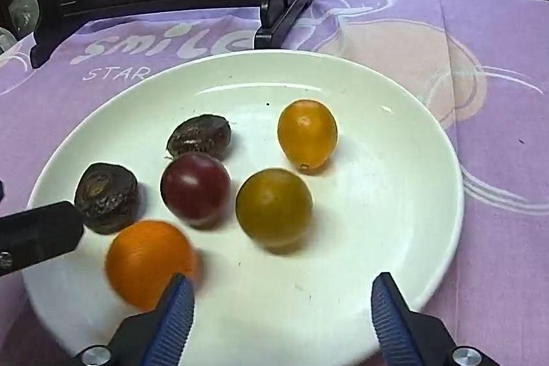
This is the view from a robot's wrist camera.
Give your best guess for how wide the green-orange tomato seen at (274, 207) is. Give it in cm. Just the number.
4
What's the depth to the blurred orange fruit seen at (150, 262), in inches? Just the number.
6
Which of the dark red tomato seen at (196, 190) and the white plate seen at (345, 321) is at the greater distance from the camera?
dark red tomato
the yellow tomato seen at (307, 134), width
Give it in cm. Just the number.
4
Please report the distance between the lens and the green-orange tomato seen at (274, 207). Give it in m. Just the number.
0.18
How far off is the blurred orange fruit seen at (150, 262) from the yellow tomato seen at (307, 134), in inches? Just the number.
4
